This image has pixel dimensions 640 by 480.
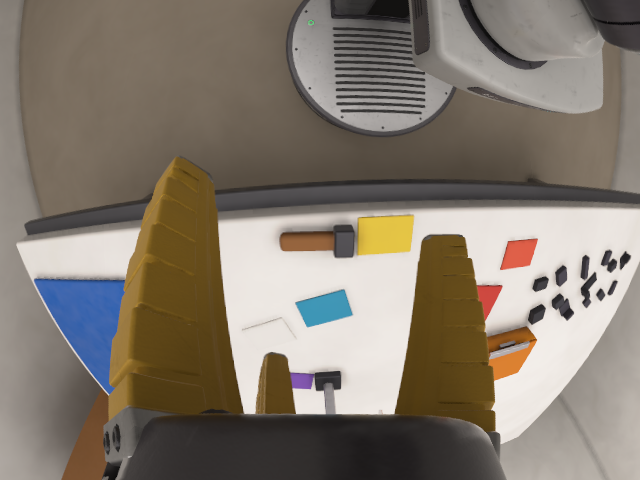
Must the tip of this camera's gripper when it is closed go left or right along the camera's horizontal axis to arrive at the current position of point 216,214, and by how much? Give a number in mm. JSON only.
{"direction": "left", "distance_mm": 28}

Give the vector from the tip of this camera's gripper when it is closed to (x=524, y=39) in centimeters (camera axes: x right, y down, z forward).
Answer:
(19.5, -20.0, 1.8)

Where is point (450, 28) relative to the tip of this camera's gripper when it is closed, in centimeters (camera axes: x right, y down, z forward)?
(13.6, -22.4, 5.7)

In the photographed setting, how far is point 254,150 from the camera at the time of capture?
1.035 meters

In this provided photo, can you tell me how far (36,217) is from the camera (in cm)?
101.3

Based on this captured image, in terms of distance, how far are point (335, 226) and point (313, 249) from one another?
0.153 feet

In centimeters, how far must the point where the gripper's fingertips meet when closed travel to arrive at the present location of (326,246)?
26.8

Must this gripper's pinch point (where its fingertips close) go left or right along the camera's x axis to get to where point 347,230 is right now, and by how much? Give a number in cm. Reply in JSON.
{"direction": "right", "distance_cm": 4.8}

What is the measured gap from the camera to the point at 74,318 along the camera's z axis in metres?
0.470

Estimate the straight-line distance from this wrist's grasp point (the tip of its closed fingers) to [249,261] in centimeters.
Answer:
31.6

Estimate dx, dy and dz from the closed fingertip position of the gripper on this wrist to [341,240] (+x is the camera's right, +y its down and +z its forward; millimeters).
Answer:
(39, -16, 257)

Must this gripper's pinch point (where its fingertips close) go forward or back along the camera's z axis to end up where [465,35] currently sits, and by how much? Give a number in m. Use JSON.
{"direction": "forward", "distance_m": 0.059}

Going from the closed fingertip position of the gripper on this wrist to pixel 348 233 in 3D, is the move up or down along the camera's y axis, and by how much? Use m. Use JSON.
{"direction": "up", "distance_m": 0.026}

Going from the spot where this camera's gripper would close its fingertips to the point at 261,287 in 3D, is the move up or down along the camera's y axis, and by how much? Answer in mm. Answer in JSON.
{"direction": "down", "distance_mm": 64}

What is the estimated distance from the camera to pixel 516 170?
3.622 ft

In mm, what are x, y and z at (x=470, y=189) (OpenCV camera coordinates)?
(275, -92, 446)

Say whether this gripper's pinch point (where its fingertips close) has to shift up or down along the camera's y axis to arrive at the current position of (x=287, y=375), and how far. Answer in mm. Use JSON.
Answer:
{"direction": "down", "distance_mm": 55}

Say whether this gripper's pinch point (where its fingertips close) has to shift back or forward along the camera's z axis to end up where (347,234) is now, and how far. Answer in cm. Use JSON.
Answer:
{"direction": "forward", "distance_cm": 25.3}

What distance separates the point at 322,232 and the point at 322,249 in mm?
25

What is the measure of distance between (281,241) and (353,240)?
0.104 m
